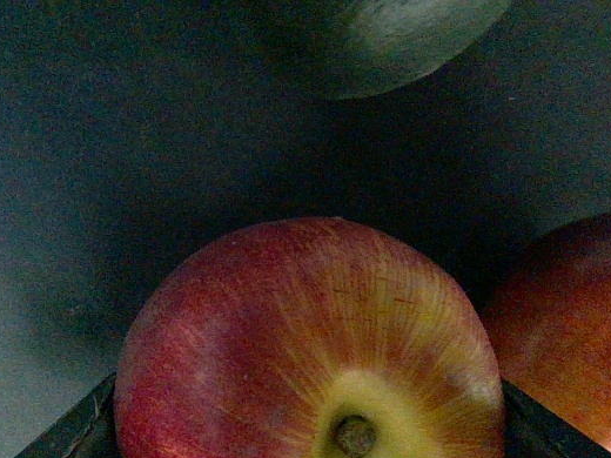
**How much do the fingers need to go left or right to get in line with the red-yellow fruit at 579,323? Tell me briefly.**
It comes to 2.8 inches right.

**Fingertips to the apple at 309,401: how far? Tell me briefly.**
The apple at 309,401 is 1.1 inches away.

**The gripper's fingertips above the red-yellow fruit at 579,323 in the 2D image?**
No.

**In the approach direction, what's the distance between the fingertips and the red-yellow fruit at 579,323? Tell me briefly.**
About 0.8 inches.

